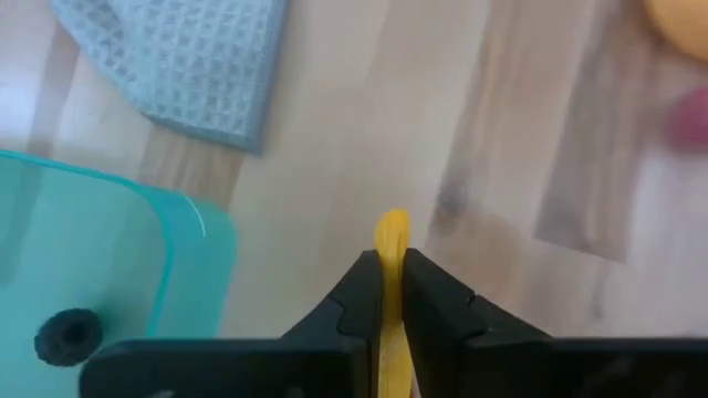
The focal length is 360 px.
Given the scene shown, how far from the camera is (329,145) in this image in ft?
0.523

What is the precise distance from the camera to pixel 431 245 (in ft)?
0.511

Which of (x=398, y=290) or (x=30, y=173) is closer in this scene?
(x=398, y=290)

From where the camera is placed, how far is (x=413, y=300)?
9.0 centimetres

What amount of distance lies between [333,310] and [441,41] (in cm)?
13.5

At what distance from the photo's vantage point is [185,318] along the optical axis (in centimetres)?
16.1

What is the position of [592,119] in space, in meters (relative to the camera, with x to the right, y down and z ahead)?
(0.102, -0.035, 0.153)

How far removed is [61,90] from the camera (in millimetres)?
168

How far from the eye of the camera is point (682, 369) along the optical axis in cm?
3.6

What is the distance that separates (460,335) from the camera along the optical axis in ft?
0.205

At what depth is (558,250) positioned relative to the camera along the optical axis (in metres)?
0.152

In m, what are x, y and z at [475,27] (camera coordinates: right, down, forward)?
(0.053, -0.076, 0.157)

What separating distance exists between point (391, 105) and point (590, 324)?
0.126 meters

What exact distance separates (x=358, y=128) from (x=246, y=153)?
0.052m

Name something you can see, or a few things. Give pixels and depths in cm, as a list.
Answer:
- dark berry (66, 334): 15.0 cm

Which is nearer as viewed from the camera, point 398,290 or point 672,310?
point 398,290

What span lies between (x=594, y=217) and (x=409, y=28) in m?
0.114
